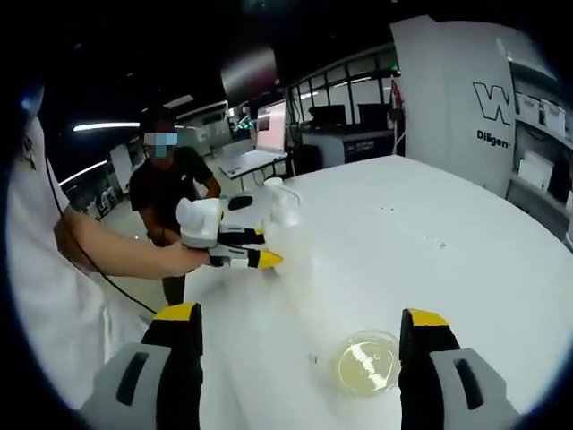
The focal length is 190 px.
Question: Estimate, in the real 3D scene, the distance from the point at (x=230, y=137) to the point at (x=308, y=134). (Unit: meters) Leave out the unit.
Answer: 2.450

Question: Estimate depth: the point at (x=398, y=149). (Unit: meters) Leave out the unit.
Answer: 2.359

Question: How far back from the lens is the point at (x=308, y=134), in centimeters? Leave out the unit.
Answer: 298.1

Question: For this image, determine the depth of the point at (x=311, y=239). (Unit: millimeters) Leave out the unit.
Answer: 481

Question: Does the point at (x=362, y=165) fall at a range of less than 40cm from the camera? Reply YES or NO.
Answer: NO

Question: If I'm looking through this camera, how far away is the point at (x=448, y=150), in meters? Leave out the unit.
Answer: 1.657

